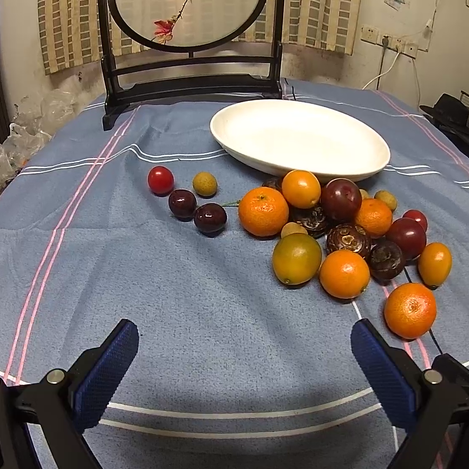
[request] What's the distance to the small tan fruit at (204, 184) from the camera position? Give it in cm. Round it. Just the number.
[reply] 26
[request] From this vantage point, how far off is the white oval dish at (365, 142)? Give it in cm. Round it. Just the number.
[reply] 35
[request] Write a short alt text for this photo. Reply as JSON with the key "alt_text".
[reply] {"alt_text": "A robot gripper facing a table where assorted fruit lies beside an empty white dish"}
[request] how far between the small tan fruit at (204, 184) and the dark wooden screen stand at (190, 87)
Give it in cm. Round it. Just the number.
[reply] 33
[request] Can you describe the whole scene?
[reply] A two-fingered gripper with dark blue pads reaches over a table covered with a cloth. A mix of orange, dark red, brown and greenish fruit lies in front of a white oval dish, with a few small fruits off to the left. Behind them stand a dark frame with a round panel, a patterned curtain and a wall with sockets.
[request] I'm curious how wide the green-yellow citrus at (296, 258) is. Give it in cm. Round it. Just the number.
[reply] 4
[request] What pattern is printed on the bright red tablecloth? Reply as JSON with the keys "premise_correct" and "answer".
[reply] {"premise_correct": false, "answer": "The tablecloth is blue, not bright red, and it has white and pink lines on it."}
